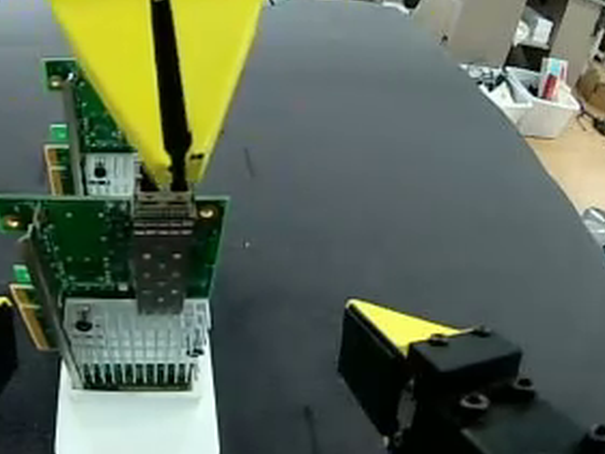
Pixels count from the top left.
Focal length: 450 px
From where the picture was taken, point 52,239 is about 11.6 centimetres away.
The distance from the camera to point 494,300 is 32.2 centimetres.
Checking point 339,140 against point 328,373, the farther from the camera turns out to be point 339,140.
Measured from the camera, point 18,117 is 33.4 centimetres away.
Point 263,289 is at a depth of 28.6 centimetres.
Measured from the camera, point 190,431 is 21.0 centimetres away.
